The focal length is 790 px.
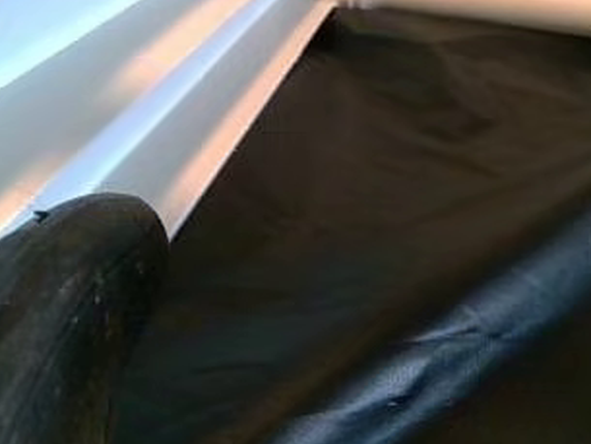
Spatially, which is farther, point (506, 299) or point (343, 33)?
point (343, 33)

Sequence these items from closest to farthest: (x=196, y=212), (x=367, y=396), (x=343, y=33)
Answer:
(x=367, y=396)
(x=196, y=212)
(x=343, y=33)

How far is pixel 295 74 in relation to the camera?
15.58 inches

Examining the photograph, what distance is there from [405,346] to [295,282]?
4.0 centimetres

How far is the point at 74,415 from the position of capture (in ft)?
0.25

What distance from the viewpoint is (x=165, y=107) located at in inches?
12.70

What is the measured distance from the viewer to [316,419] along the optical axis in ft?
0.62

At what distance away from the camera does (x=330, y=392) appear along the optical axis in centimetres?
19.7

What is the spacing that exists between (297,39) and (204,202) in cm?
18.0

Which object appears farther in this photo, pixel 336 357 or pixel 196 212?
pixel 196 212

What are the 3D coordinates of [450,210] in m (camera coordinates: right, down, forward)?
(0.055, -0.005, 0.276)

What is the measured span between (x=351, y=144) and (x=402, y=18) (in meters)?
0.20

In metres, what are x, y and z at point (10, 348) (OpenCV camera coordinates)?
(-0.023, 0.010, 0.067)

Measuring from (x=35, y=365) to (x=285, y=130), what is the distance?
0.890 feet

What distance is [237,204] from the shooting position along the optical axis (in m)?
0.28

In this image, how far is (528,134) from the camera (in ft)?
1.11

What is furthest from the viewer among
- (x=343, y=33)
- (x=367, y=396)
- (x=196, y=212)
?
(x=343, y=33)

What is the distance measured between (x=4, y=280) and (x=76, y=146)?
0.11 meters

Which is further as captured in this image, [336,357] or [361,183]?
[361,183]

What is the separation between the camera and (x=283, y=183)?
0.29 metres

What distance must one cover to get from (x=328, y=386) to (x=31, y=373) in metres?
0.14

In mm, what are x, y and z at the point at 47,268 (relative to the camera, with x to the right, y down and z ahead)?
(-23, 4, 75)

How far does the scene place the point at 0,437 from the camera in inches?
2.51
